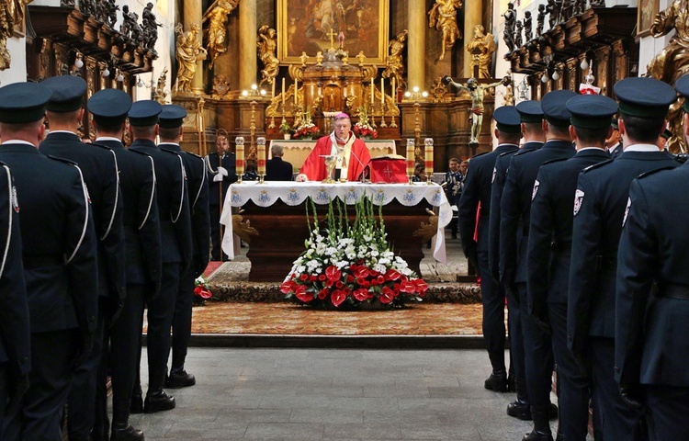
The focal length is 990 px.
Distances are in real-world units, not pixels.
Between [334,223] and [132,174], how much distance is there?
202 inches

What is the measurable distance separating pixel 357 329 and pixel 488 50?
1379cm

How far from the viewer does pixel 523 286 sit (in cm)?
560

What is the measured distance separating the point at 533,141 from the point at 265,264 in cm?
605

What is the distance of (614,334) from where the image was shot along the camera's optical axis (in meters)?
4.09

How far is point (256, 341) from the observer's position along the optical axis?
28.2 feet

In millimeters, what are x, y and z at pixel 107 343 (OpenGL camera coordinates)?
(-1337, -693, -5578)

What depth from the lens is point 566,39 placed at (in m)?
14.4

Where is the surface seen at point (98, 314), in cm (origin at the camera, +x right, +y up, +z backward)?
(-125, -48, -502)

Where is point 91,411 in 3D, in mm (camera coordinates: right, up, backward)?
(-1266, -954, -4938)

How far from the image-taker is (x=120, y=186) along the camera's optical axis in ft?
18.5

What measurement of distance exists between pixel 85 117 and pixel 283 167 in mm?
3132

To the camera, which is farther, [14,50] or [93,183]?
[14,50]

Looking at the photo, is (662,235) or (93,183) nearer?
(662,235)

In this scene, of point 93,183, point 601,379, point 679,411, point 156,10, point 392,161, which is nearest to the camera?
point 679,411

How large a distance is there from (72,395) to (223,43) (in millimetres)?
18956

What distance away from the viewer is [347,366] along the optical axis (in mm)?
7852

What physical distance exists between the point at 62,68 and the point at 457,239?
818 centimetres

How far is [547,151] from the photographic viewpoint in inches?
215

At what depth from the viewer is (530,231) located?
4824 millimetres

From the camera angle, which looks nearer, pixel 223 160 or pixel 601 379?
pixel 601 379

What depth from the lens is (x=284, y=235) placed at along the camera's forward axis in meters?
11.5

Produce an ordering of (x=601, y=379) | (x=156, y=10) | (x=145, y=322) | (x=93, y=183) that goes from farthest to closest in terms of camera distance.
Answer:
(x=156, y=10) > (x=145, y=322) > (x=93, y=183) > (x=601, y=379)
